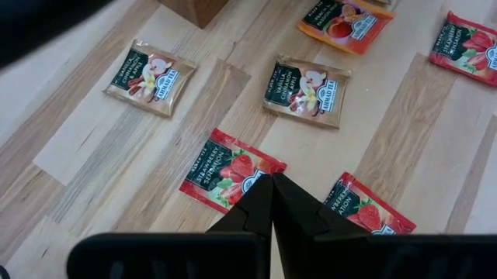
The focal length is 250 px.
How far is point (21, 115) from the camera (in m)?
0.246
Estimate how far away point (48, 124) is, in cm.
24.4
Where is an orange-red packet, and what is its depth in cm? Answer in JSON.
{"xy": [344, 22], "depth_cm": 26.4}
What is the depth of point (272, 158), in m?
0.234
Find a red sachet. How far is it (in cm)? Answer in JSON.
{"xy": [230, 165], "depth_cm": 23.1}
